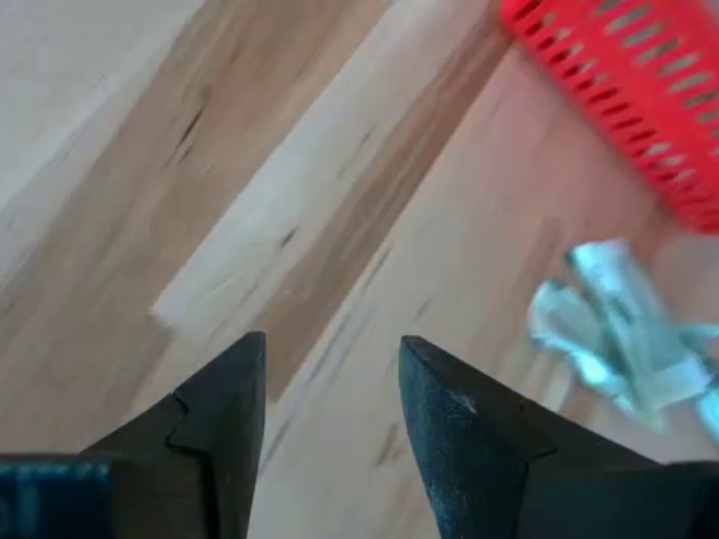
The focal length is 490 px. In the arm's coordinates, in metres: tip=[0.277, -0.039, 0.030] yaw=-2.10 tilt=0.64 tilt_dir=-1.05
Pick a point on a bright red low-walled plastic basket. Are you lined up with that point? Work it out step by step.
Bright red low-walled plastic basket: pixel (648, 59)
Going straight down, the gripper lands at: (289, 364)
Gap right in the picture ≈ 0.110 m
Gap up in the picture ≈ 0.098 m
Picture right, in the arm's axes = (cos(yaw), sin(yaw)) = (cos(-2.10), sin(-2.10)) = (-0.505, -0.863)
Picture up, in the arm's axes = (-sin(yaw), cos(yaw)) = (0.863, -0.505)
Move = gap right × picture right + gap up × picture up = 0.110 × (-0.505, -0.863) + 0.098 × (0.863, -0.505) = (0.029, -0.144) m
Goal = tip + move = (0.277, -0.039) + (0.029, -0.144) = (0.306, -0.183) m
Distance to move = √(0.029² + (-0.144)²) = 0.147 m
Lined up (within 0.02 m)? 0.147 ≥ 0.02, so no
